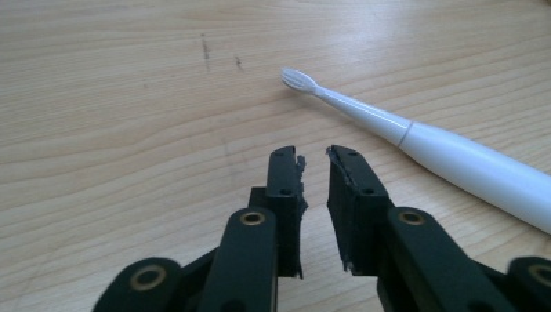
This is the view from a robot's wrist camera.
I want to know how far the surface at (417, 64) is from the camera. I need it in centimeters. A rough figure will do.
21 cm
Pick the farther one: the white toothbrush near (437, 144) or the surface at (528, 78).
The surface at (528, 78)
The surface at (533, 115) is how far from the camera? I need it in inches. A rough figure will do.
7 in
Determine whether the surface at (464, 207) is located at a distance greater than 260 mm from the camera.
Nope
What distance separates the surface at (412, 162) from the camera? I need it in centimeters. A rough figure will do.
17 cm
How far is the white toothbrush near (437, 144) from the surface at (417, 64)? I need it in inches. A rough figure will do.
3 in
